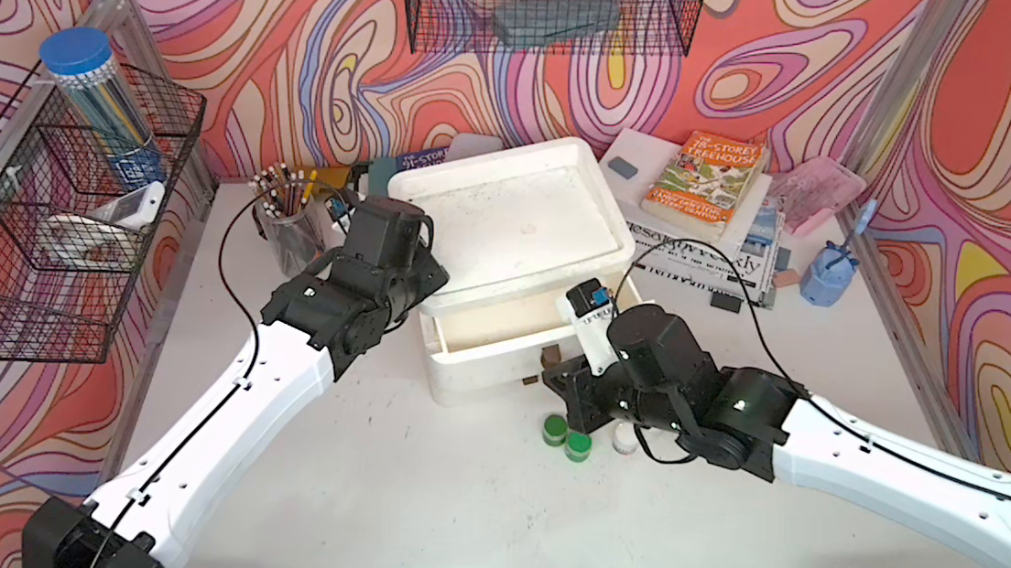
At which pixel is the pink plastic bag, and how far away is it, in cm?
(806, 193), 119.3 cm
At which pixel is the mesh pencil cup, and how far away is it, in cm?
(282, 193), 99.7 cm
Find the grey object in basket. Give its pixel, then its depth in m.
(566, 13), 1.019 m
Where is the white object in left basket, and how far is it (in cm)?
(107, 236), 72.1 cm
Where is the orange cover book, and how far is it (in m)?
(704, 183), 1.050 m
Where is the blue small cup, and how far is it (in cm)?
(827, 270), 100.2 cm
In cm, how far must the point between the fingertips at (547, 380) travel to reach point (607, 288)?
16.1
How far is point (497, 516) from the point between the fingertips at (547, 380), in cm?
21.7
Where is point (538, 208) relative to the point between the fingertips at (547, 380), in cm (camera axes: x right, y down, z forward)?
-0.4, -20.3, 10.2
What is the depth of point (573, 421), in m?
0.68
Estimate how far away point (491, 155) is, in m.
0.87
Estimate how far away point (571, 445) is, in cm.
88.1
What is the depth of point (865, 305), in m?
1.06
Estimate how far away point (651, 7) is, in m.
1.02
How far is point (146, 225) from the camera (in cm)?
72.8
